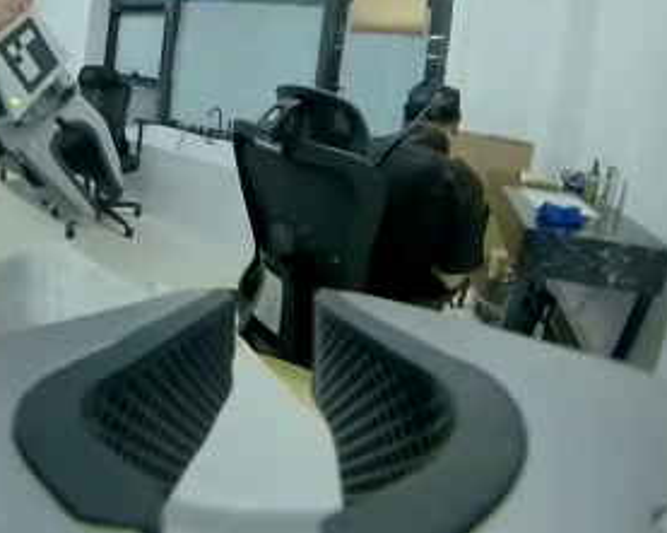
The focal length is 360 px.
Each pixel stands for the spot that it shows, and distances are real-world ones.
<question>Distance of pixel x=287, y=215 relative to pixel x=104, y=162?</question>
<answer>About 631 millimetres.</answer>
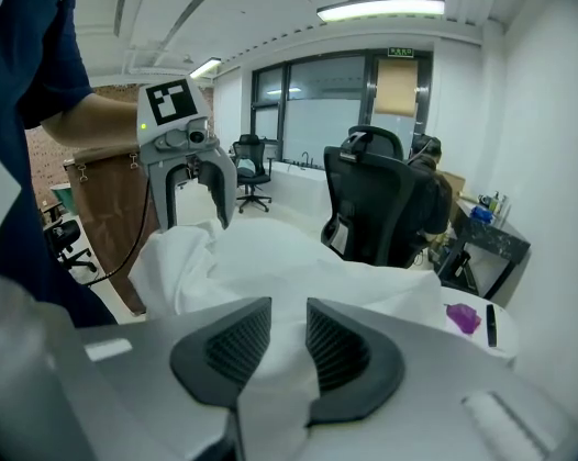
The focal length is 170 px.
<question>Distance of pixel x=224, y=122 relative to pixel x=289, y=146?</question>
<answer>About 1986 millimetres.</answer>
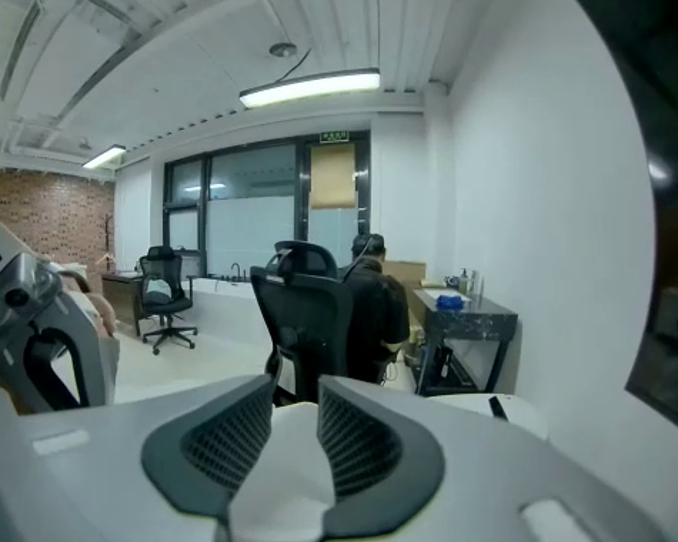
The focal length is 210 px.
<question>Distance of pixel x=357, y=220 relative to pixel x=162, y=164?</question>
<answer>About 3578 millimetres.</answer>
